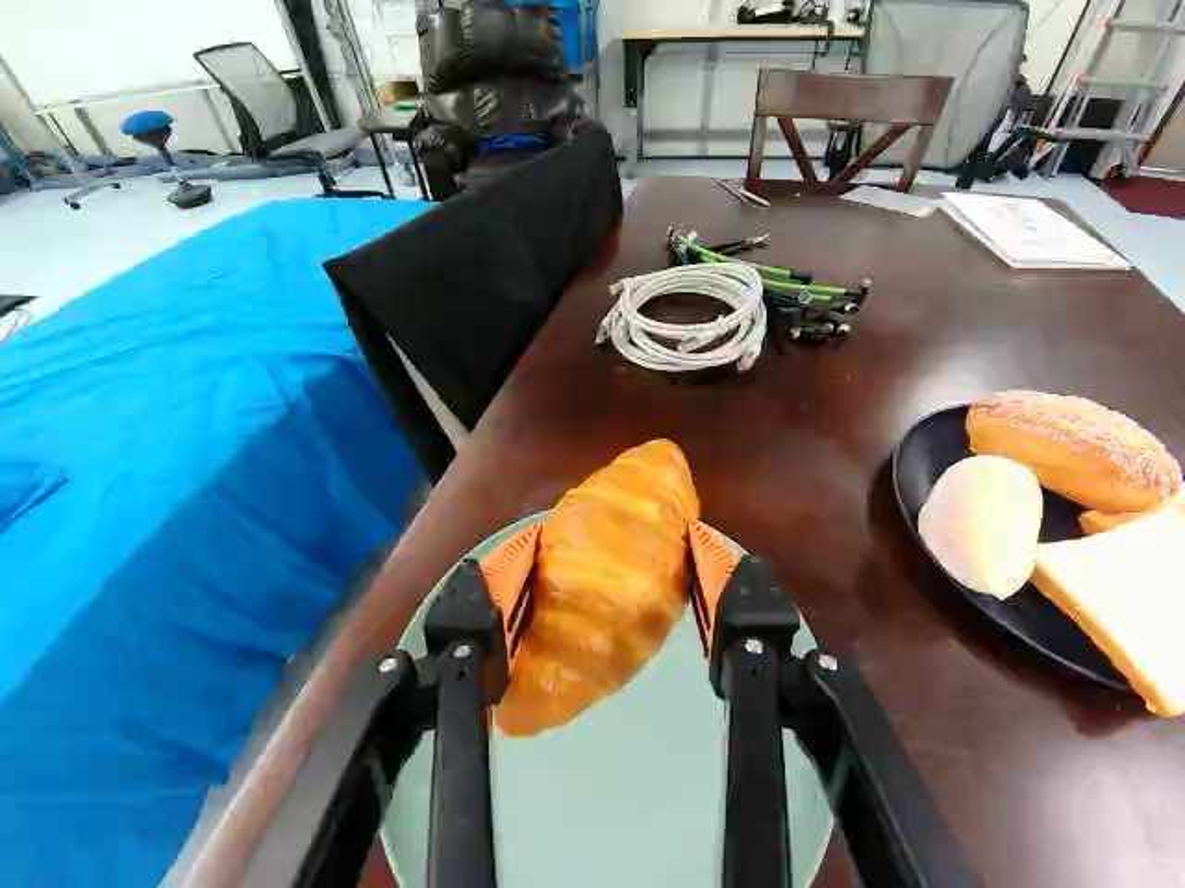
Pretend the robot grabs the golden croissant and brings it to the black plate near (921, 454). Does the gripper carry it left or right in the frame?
Right
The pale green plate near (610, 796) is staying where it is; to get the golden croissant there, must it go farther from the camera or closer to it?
Farther
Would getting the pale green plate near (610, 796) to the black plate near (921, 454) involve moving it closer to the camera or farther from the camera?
Farther
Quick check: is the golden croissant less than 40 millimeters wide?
No
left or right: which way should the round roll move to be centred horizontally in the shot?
Left
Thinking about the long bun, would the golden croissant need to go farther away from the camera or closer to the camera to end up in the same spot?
Farther
